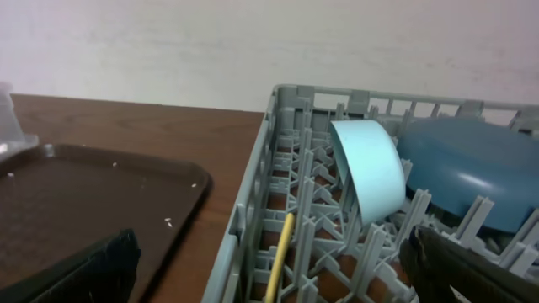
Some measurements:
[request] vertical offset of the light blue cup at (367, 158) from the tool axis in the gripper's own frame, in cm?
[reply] Go 3.8 centimeters down.
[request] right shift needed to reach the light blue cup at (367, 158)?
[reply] Yes.
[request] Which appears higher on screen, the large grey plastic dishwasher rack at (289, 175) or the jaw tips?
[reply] The large grey plastic dishwasher rack at (289, 175) is higher in the photo.
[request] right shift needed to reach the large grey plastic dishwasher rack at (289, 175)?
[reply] Yes.
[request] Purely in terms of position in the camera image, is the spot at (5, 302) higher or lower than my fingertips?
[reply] In the camera image, the spot at (5, 302) appears lower than the fingertips.
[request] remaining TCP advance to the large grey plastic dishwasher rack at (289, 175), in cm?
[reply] Roughly 26.9 centimeters ahead of the tips.
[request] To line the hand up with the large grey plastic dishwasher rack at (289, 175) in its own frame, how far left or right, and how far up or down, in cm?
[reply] Shift 3.0 centimeters right and 12.4 centimeters down.
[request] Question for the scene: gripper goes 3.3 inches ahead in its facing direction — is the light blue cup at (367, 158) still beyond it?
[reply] Yes.
